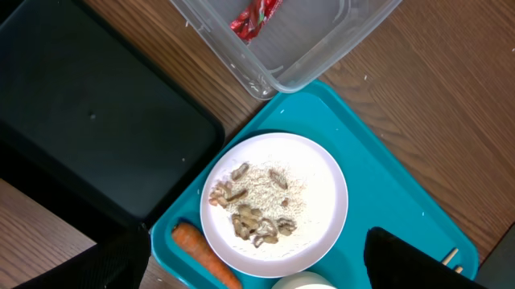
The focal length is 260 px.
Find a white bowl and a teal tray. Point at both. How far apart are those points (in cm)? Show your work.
White bowl: at (288, 148), depth ≈ 33.1 cm
Teal tray: at (392, 205), depth ≈ 37.0 cm
Gap across the image ≈ 17.3 cm
Depth gap = 37.0 - 33.1 = 3.9 cm
Total distance = √(gap across the image² + depth gap²) = √(17.3² + 3.9²) = 17.7 cm
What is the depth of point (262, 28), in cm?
31.6
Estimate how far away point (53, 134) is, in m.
0.29
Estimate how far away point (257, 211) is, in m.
0.32
